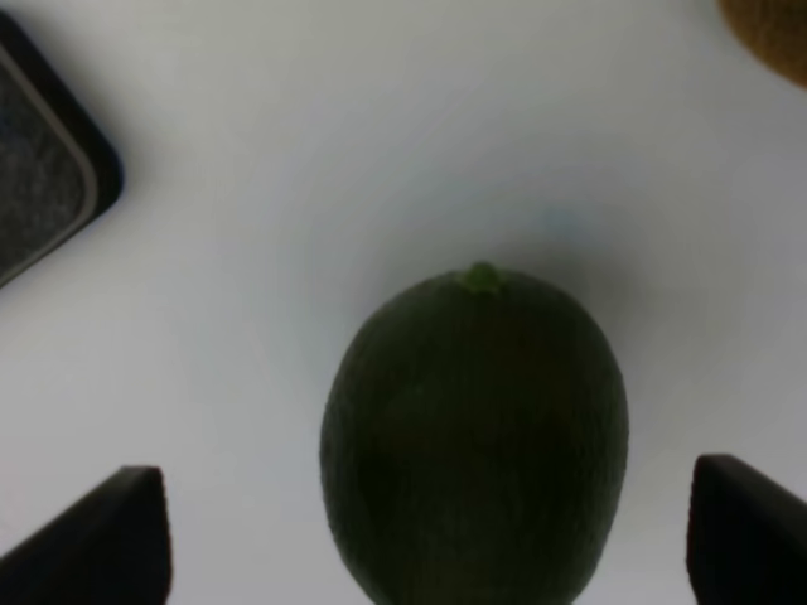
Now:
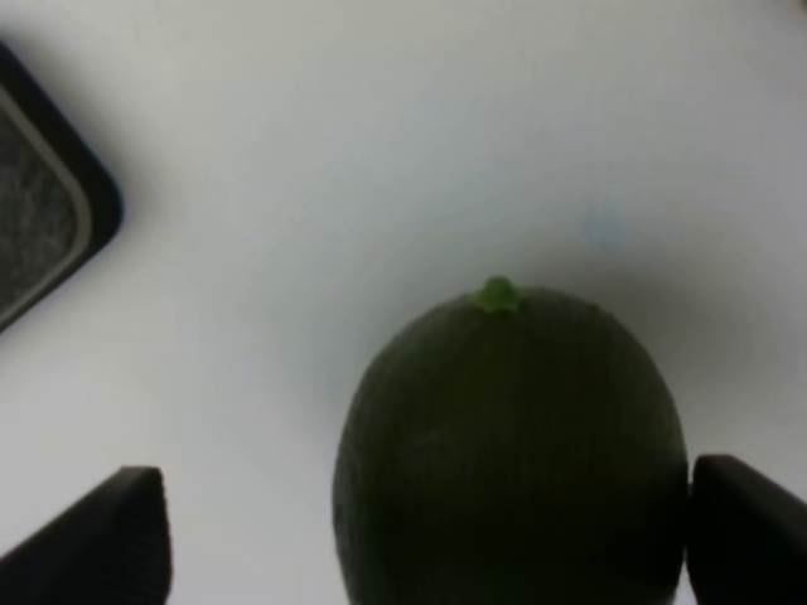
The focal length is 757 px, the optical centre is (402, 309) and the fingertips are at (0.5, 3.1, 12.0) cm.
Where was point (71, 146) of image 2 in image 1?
[79, 121]
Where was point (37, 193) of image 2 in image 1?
[49, 164]
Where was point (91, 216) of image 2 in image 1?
[97, 185]
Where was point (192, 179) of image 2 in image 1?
[189, 154]
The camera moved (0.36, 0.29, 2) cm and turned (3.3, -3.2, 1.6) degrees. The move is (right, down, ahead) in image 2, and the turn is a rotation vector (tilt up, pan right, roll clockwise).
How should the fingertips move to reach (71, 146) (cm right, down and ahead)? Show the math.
Match in image 1: (79, 121)
Lens distortion: small
Without the rotation = (79, 121) rotated by (-3.3, 3.2, -1.6) degrees = (127, 178)
Disparity in x = 127 - 71 = 56 px
Pixels from centre = 127 - 402 = -275 px
Depth = (focal length × move right - pixels from centre × move ahead) / disparity = (757 × 0.36 - (-275) × 2) / 56 = (272.52 - (-550)) / 56 = 822.52 / 56 = 14.7 cm
Right of the camera = (x - centre x) × depth / focal length = (71 - 402) × 14.7 / 757 = -6.4 cm
Down from the camera = (y - centre y) × depth / focal length = (146 - 309) × 14.7 / 757 = -3.2 cm
From the fingertips = (right, down, depth) - fingertips = (-6.4, -3.2, 14.7) - (0.5, 3.1, 12.0) = (-6.9, -6.3, 2.7) cm
Would the fingertips close on that exact spot? no
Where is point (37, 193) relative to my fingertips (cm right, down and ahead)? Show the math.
Match in image 1: (49, 164)
Lens distortion: small
Without the rotation = (49, 164) rotated by (-3.3, 3.2, -1.6) degrees = (99, 221)
Disparity in x = 99 - 37 = 62 px
Pixels from centre = 99 - 402 = -303 px
Depth = (focal length × move right - pixels from centre × move ahead) / disparity = (757 × 0.36 - (-303) × 2) / 62 = (272.52 - (-606)) / 62 = 878.52 / 62 = 14.2 cm
Right of the camera = (x - centre x) × depth / focal length = (37 - 402) × 14.2 / 757 = -6.8 cm
Down from the camera = (y - centre y) × depth / focal length = (193 - 309) × 14.2 / 757 = -2.2 cm
From the fingertips = (right, down, depth) - fingertips = (-6.8, -2.2, 14.2) - (0.5, 3.1, 12.0) = (-7.3, -5.3, 2.2) cm
Would the fingertips close on that exact spot? no
